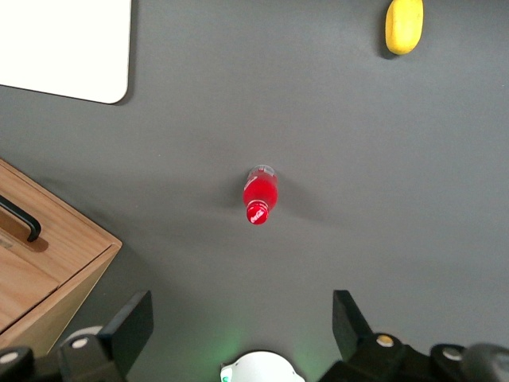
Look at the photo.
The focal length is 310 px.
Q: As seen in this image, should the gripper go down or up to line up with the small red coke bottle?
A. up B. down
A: A.
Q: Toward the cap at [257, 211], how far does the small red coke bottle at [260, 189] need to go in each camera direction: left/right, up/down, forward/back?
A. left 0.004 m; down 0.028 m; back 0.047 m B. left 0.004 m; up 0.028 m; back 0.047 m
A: A.
